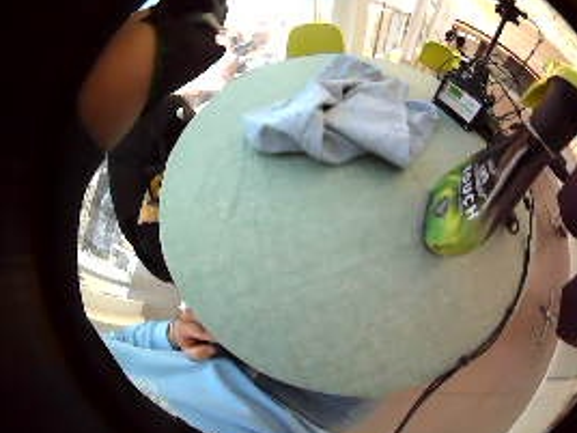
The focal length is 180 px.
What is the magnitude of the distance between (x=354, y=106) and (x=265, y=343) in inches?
13.28

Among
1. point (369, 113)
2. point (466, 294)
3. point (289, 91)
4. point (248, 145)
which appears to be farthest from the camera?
point (289, 91)

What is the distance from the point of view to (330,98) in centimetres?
23.4

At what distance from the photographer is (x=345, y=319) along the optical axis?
0.158 metres

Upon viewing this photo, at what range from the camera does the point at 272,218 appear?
219 mm

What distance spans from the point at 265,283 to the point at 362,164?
200 mm

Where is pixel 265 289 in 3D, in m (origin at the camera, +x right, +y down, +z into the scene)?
(-0.028, 0.081, 0.187)

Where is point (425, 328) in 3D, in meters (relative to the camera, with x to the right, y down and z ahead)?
(0.144, 0.135, 0.131)

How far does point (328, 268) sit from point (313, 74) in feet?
1.604

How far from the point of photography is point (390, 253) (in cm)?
17.4

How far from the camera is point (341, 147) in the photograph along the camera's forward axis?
8.59 inches

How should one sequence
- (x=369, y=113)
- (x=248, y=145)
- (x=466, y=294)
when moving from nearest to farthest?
(x=466, y=294) → (x=369, y=113) → (x=248, y=145)

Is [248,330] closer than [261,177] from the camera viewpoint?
Yes

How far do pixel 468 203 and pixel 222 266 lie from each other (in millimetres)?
275

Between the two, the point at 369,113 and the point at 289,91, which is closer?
the point at 369,113

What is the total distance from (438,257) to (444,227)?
53mm

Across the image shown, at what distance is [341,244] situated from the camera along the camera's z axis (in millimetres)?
190

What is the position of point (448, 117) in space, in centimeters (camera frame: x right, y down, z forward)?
(36.2, -23.6, 24.4)

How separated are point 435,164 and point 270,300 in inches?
12.10

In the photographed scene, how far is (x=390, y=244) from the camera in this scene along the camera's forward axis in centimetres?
17.8

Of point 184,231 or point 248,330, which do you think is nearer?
point 248,330

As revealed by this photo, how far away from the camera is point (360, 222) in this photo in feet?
0.639

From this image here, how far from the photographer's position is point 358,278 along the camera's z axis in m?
0.172
